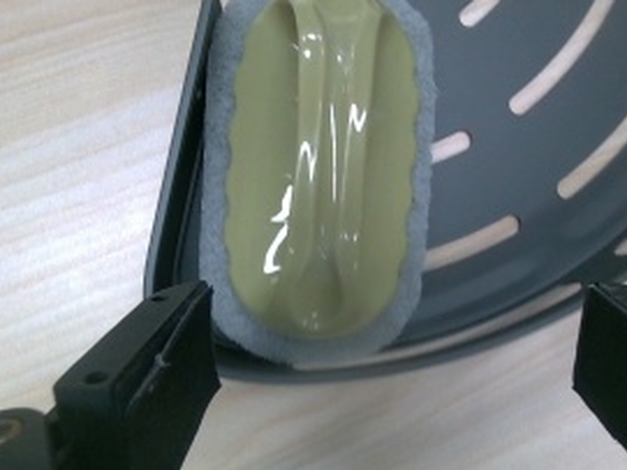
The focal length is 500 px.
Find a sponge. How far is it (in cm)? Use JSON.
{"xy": [320, 86], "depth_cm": 14.9}
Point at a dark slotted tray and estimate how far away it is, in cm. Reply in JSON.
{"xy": [505, 285], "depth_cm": 20.8}
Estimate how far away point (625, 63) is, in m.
0.211
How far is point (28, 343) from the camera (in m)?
0.188
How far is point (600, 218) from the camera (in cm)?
21.3
